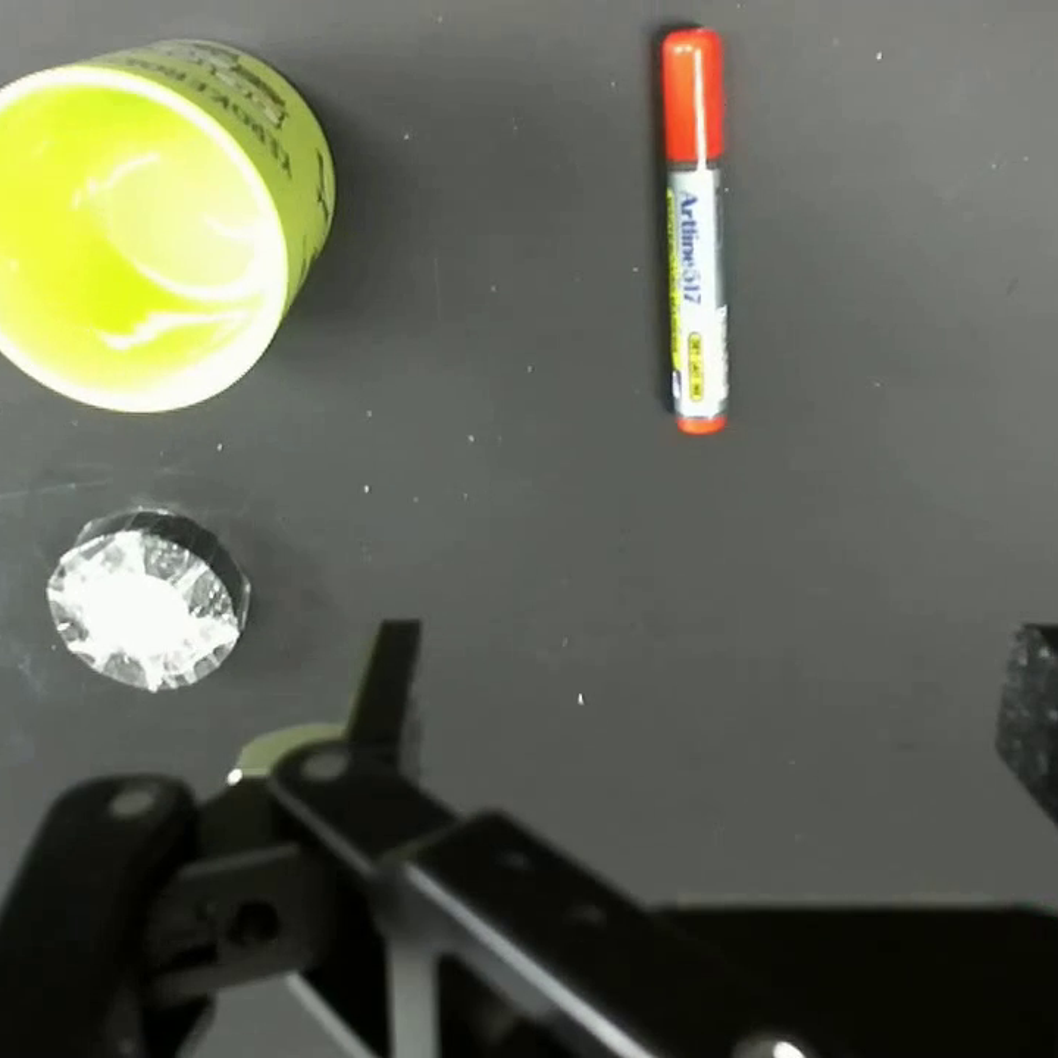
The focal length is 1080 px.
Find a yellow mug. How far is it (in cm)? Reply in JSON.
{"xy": [124, 196], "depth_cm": 34.7}
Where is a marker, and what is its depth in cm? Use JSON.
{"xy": [692, 46], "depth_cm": 32.2}
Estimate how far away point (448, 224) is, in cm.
36.2
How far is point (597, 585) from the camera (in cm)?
43.2
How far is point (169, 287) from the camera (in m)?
0.36
